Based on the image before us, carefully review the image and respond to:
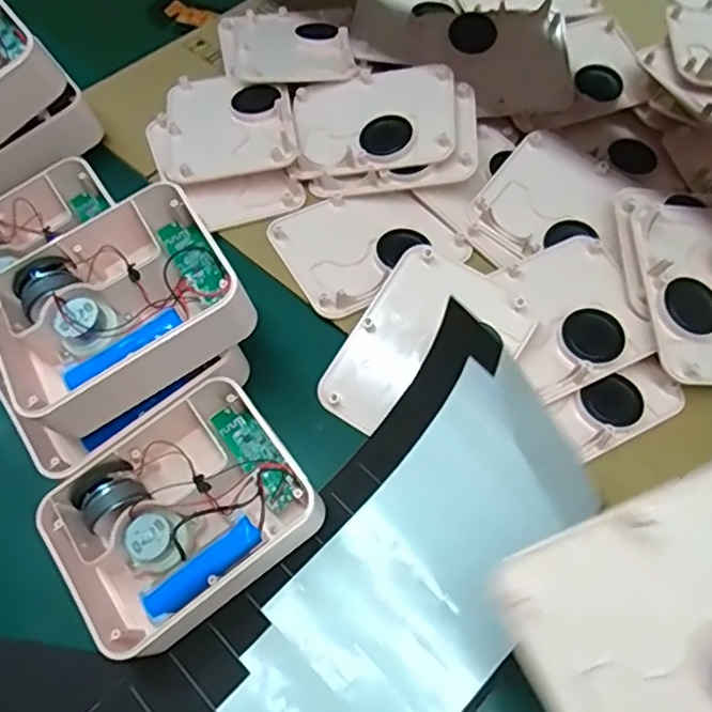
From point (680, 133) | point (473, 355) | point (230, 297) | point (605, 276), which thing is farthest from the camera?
point (680, 133)

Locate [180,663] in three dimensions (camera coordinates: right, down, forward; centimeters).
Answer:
(-9.3, 16.2, 34.3)

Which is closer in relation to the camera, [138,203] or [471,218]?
[138,203]

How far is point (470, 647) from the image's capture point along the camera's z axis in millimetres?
347

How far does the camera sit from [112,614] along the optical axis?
32.9cm

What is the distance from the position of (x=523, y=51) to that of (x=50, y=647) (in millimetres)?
535

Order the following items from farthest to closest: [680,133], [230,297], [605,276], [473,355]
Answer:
1. [680,133]
2. [605,276]
3. [473,355]
4. [230,297]

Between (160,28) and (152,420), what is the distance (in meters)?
0.436

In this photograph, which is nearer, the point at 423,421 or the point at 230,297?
the point at 230,297

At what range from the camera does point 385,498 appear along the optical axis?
0.385m

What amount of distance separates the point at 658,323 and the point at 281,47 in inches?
14.98

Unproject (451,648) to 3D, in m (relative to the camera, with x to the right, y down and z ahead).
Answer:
(0.051, 0.157, 0.349)

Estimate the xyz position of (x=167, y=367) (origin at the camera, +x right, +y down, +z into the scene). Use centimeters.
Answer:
(-9.9, 0.6, 34.1)

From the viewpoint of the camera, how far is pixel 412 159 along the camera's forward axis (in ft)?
1.551

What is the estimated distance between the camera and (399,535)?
0.376m

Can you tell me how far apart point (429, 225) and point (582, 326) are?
134mm

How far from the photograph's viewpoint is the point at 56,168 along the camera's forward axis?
17.12 inches

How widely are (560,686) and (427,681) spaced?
111 mm

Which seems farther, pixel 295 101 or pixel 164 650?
pixel 295 101

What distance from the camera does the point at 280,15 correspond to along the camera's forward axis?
59.2 cm

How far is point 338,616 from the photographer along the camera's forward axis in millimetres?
359

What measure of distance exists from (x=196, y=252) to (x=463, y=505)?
8.31 inches

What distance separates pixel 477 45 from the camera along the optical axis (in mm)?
528
